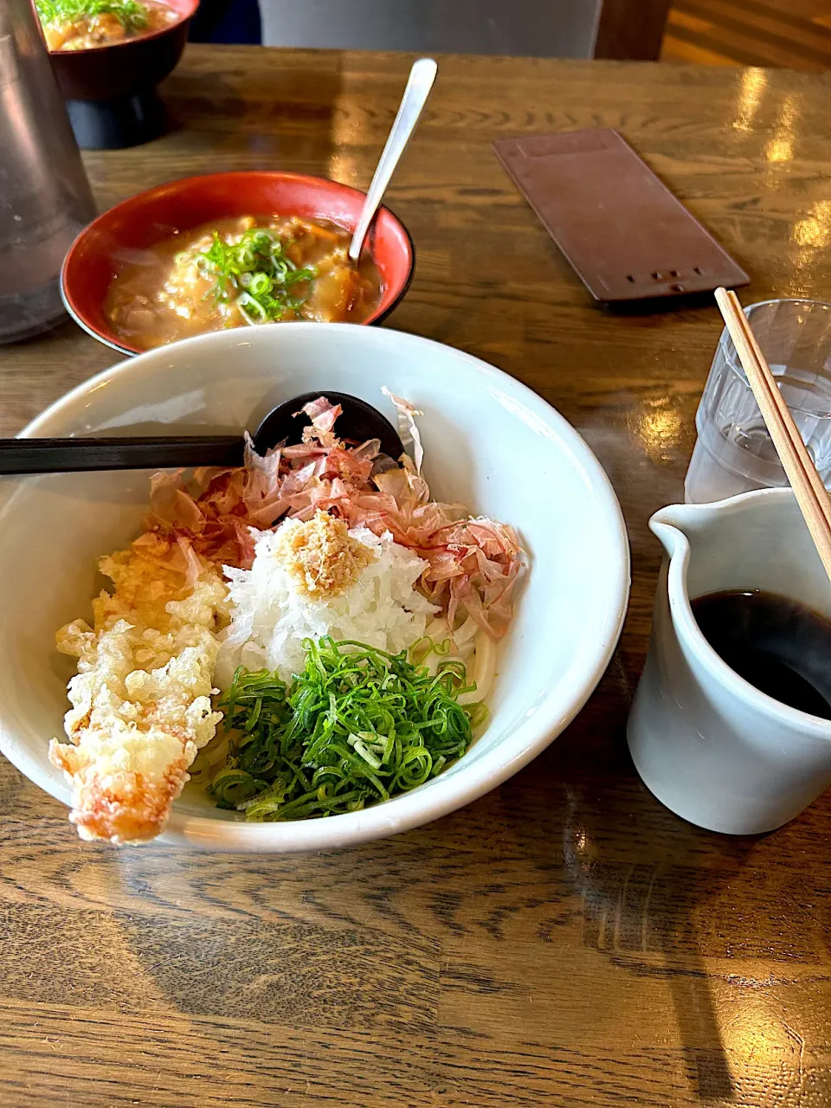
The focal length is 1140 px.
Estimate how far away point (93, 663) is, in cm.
37.1
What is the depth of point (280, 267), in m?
0.522
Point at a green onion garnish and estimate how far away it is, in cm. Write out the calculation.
Location: (339, 732)
Edge pixels: (209, 788), (483, 706)
Size in the image = √((483 - 209)² + (788 - 706)²) = 286 px
True size ≈ 9.3 cm
Distance = focal length · true size / size in the image = 1140 · 9.3 / 286 = 37.1 cm
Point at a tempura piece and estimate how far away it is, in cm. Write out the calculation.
Location: (139, 688)
Edge pixels: (111, 841), (170, 542)
Size in the image = √((170 - 111)² + (841 - 542)²) = 305 px
True size ≈ 9.6 cm
Distance = focal length · true size / size in the image = 1140 · 9.6 / 305 = 35.9 cm
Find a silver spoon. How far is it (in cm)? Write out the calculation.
Location: (396, 144)
Edge pixels: (351, 257), (431, 58)
Size in the image = √((431 - 351)² + (257 - 58)²) = 214 px
True size ≈ 9.8 cm
Distance = focal length · true size / size in the image = 1140 · 9.8 / 214 = 52.2 cm
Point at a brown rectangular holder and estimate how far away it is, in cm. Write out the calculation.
Location: (615, 217)
Edge pixels: (499, 139), (737, 286)
Size in the image = √((737 - 499)² + (286 - 139)²) = 280 px
True size ≈ 15.0 cm
Distance = focal length · true size / size in the image = 1140 · 15.0 / 280 = 61.1 cm
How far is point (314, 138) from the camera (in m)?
0.685
